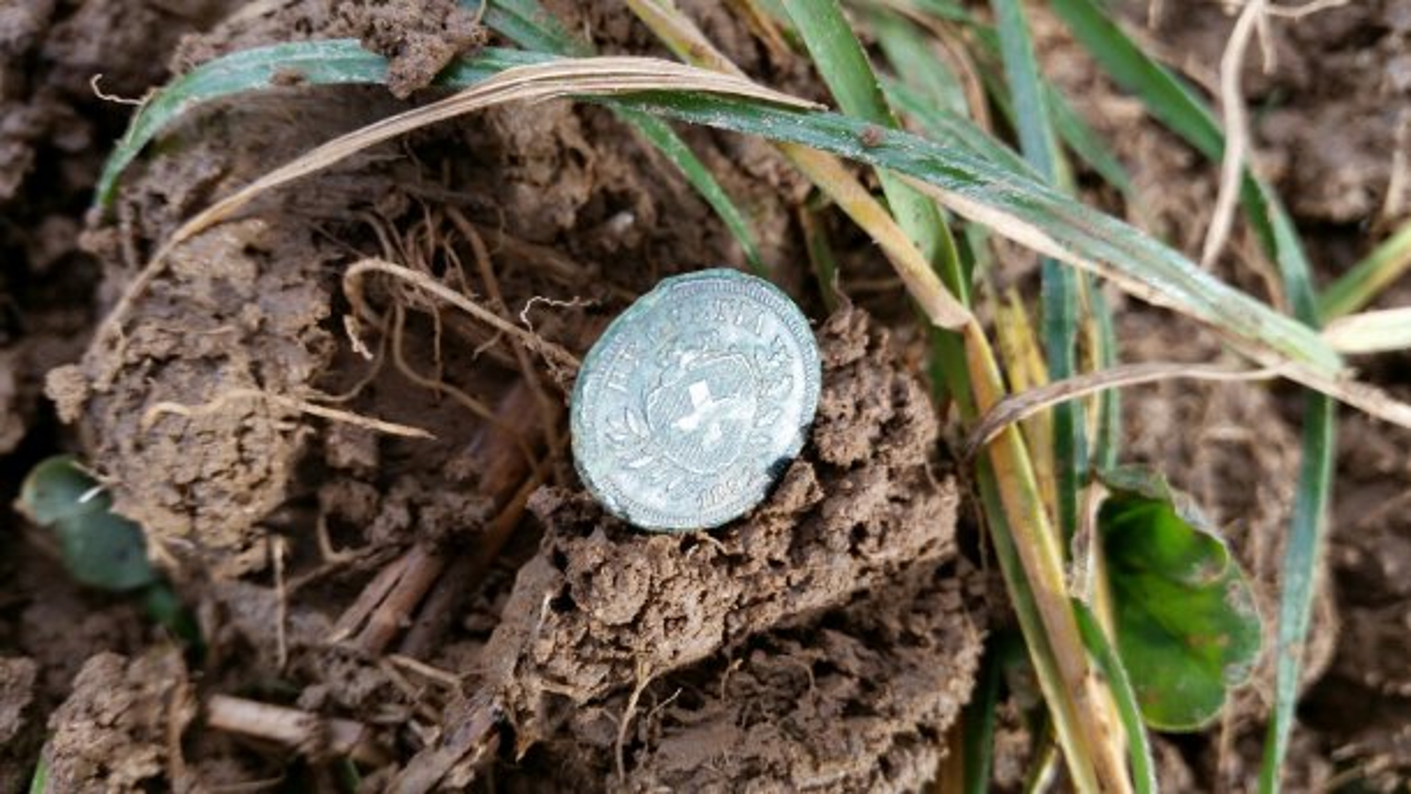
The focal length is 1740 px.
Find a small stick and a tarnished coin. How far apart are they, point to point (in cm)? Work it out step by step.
Small stick: pixel (294, 730), depth ≈ 10.8 cm
Tarnished coin: pixel (695, 401), depth ≈ 10.0 cm
Gap in the image plane ≈ 3.2 cm
Depth gap = 10.8 - 10.0 = 0.8 cm
Straight-line distance = √(gap in the image plane² + depth gap²) = √(3.2² + 0.8²) = 3.3 cm
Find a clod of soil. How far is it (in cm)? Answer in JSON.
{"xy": [207, 392], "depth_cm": 10.4}
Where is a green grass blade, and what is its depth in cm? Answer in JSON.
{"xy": [995, 209], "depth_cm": 10.5}
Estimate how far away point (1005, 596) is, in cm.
11.3
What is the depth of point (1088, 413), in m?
0.113
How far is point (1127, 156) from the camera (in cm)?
12.5
